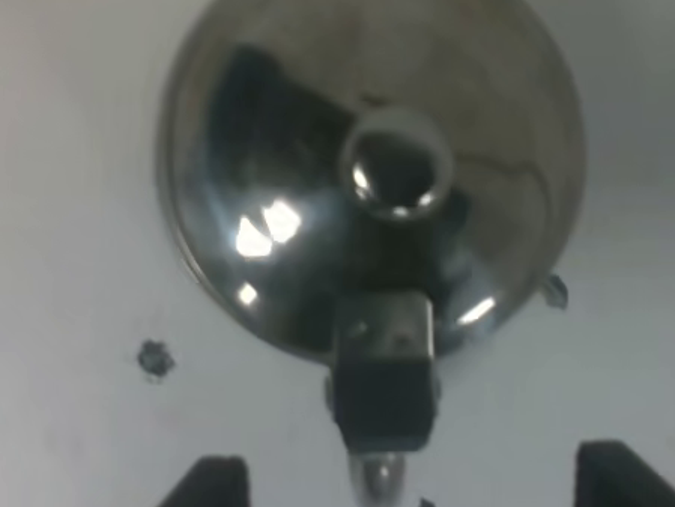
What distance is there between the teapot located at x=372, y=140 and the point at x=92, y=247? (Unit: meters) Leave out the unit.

0.120

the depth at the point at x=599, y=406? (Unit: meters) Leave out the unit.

0.253

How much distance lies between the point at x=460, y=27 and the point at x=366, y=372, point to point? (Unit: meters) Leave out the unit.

0.059

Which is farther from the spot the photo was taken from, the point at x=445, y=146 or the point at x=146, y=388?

point at x=146, y=388

